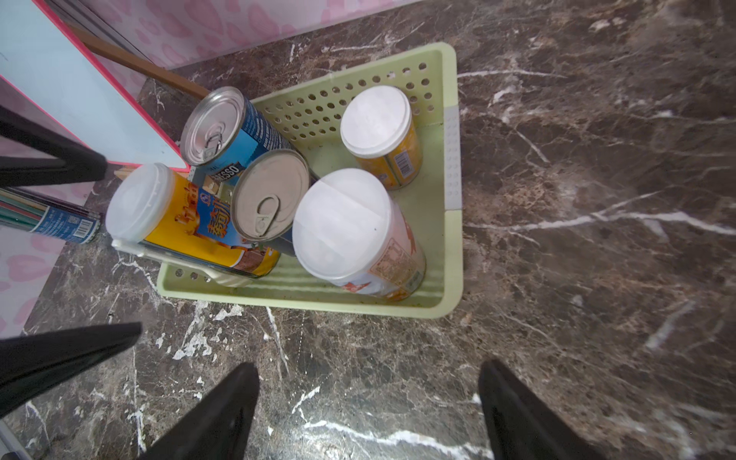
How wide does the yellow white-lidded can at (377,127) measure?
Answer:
roughly 62 mm
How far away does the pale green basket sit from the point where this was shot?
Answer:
roughly 296 mm
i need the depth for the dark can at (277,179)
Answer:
roughly 201 mm
